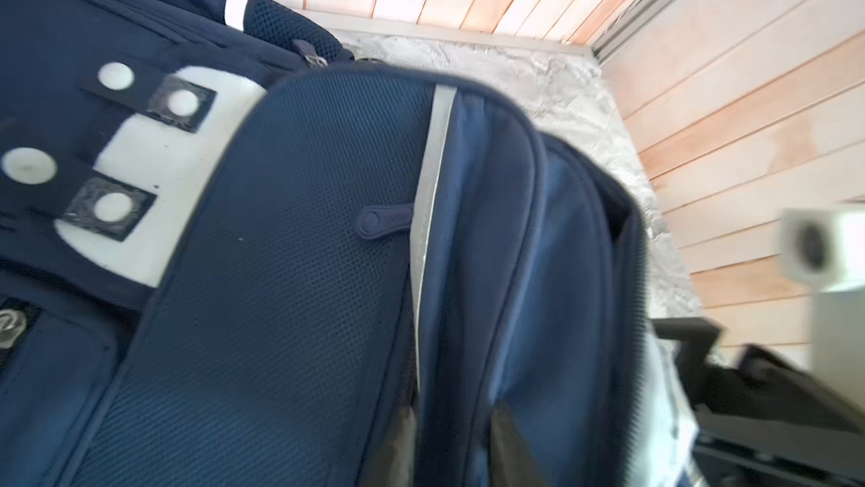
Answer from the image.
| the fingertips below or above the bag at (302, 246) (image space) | Below |
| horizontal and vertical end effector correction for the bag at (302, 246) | Left: 6.1 centimetres, up: 2.3 centimetres |
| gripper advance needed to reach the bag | 5.7 centimetres |
